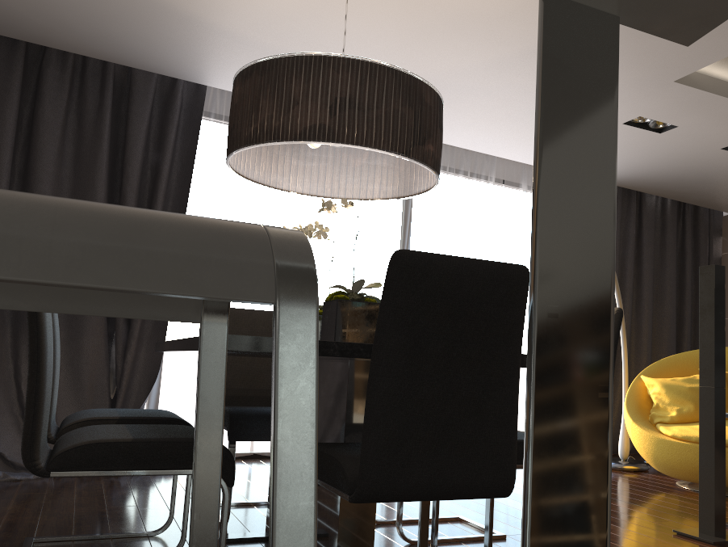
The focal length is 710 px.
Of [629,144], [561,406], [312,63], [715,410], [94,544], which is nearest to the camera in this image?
[561,406]

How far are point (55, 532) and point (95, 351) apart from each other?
193 centimetres

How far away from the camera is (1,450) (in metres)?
4.25

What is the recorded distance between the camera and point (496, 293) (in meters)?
1.66

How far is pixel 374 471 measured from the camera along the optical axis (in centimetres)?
157

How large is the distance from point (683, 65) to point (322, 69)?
253 cm

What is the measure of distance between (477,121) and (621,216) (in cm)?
240

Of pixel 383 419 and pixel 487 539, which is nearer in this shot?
pixel 383 419

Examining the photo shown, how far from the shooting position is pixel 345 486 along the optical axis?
5.32 ft

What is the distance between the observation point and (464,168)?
626cm

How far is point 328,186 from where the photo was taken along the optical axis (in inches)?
115

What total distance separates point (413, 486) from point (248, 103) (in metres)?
1.48

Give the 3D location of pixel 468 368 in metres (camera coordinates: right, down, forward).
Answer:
(0.25, 0.22, 1.65)

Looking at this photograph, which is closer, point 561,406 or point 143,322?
point 561,406

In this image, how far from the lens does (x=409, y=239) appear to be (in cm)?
602

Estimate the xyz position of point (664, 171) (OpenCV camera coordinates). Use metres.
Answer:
(2.58, -0.88, 5.88)

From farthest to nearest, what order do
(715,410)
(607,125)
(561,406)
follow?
(715,410)
(607,125)
(561,406)

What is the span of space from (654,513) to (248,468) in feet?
8.46

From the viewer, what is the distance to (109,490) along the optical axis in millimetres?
3833

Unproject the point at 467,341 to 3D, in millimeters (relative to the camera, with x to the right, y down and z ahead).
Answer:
(243, 159, 1648)

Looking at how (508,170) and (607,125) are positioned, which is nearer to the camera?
(607,125)

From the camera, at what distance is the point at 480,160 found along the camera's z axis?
6367mm

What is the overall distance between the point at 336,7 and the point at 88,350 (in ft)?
8.65
